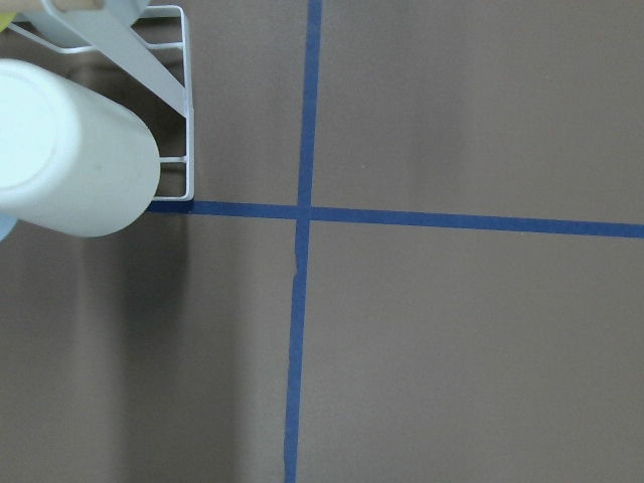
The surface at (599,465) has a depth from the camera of 13.6 in.
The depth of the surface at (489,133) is 13.2 in.
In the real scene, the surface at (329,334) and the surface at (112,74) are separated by 9.5 in, point to point.
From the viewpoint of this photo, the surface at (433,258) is 13.3 in away.
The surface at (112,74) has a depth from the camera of 12.9 in.
